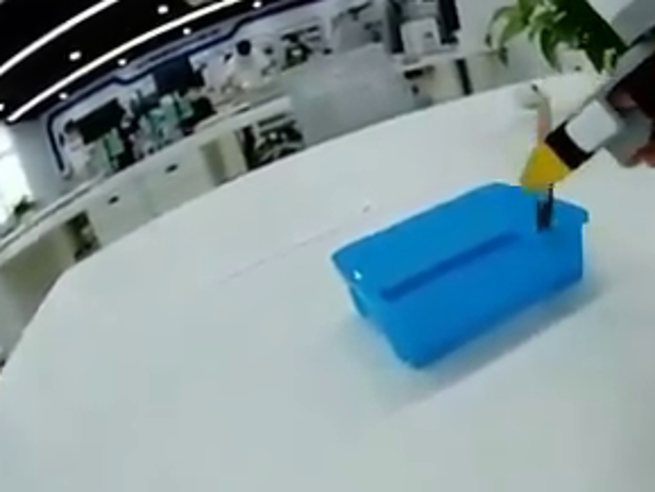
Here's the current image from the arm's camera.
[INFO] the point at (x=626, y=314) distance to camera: 27.0 centimetres
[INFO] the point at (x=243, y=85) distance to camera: 510.9 centimetres
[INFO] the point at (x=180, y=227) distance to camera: 90.5 centimetres
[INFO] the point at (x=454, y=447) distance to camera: 23.6 centimetres
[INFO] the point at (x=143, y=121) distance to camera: 503.2 centimetres
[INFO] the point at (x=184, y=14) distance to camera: 481.1 centimetres
